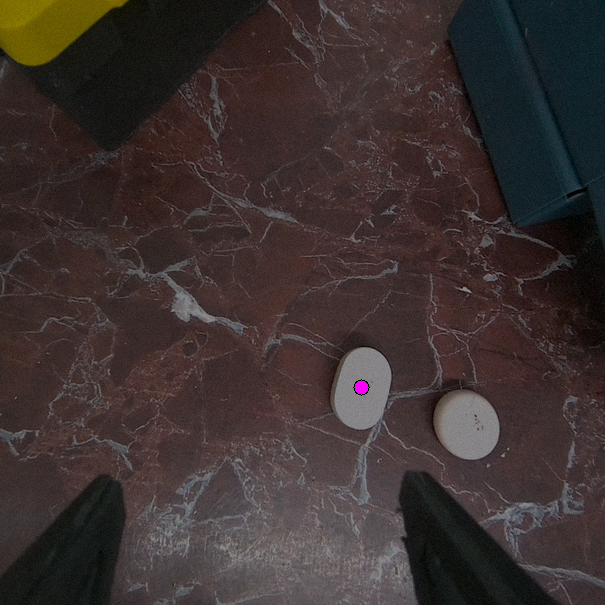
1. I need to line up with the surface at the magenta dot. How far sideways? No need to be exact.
About 8 centimeters to the right.
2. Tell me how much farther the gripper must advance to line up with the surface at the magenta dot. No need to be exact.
About 16 centimeters along the axis.
